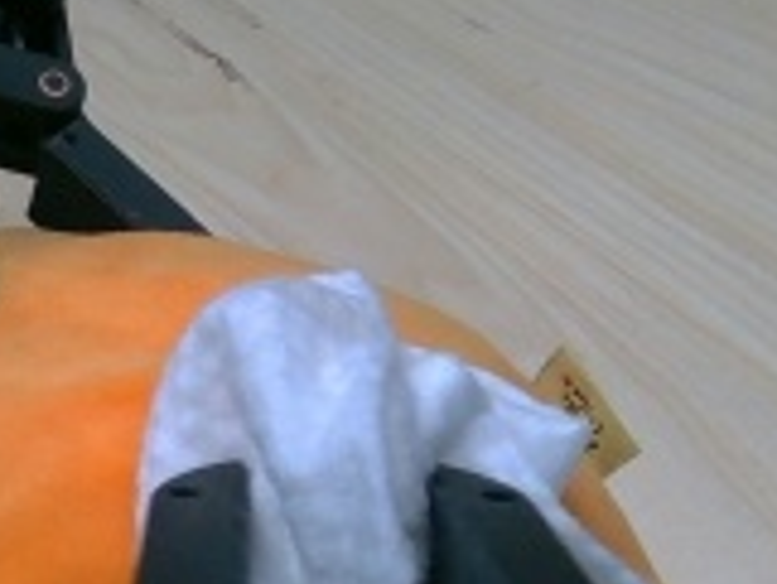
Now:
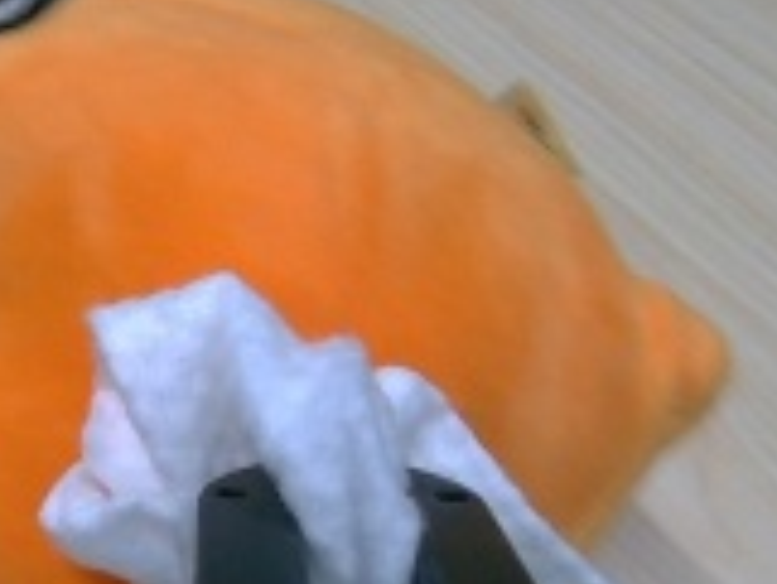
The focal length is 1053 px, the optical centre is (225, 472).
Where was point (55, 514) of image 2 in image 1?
out of view
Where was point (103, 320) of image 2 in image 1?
out of view
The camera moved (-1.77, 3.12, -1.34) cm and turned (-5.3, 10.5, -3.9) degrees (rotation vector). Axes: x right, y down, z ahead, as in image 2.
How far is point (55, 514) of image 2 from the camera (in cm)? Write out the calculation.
In image 1: out of view, so can't triangulate
Estimated depth ≈ 9.9 cm
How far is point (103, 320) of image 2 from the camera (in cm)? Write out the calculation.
In image 1: out of view, so can't triangulate
Estimated depth ≈ 10.5 cm
